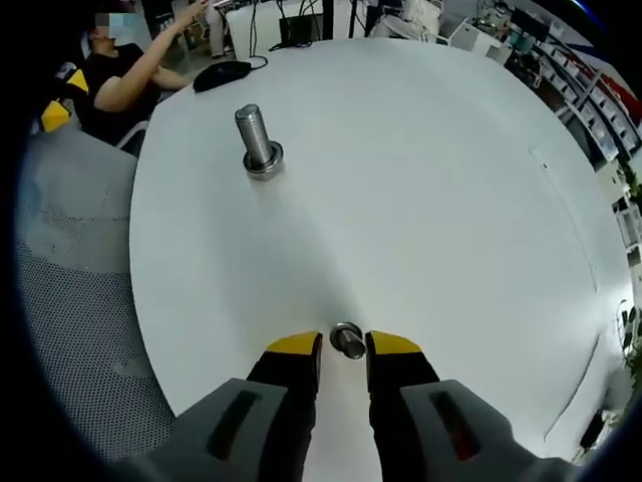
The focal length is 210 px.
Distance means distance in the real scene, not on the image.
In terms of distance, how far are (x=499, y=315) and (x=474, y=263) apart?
5.6 cm

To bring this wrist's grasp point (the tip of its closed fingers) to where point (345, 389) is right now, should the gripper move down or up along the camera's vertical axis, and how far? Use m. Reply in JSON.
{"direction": "down", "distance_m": 0.051}

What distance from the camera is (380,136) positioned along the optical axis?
0.659ft

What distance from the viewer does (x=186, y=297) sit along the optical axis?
0.14 m

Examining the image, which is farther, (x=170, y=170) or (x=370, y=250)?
(x=170, y=170)

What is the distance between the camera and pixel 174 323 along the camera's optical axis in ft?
0.43

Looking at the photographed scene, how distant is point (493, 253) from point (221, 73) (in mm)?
463

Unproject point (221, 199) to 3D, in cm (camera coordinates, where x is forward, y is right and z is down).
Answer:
(17.3, -10.5, -3.5)

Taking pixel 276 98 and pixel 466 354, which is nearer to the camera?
pixel 466 354

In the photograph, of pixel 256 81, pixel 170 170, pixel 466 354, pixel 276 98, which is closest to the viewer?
pixel 466 354

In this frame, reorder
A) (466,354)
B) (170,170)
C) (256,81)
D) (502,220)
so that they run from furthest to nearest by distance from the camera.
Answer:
1. (256,81)
2. (170,170)
3. (502,220)
4. (466,354)

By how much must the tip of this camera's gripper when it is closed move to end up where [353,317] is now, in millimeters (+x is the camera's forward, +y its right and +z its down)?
(11, 2, 1)

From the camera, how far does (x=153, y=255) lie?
0.15m

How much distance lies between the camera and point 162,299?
0.14 metres

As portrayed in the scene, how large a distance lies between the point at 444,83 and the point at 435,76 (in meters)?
0.03

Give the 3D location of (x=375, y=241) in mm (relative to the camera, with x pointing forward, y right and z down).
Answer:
(159, 31, 3)

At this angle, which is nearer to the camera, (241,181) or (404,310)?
(404,310)

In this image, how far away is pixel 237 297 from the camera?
0.14 metres

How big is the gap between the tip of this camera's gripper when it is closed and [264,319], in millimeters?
63

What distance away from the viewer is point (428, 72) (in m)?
0.28

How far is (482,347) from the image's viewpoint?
12.6cm

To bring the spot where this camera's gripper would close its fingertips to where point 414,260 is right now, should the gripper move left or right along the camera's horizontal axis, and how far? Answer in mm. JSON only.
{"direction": "right", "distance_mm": 50}

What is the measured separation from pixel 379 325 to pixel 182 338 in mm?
162

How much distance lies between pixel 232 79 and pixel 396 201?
13.53 inches

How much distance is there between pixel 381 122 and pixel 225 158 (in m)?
0.18

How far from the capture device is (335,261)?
154 mm

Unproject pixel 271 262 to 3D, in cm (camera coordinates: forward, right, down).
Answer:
(15.3, -4.8, 1.9)
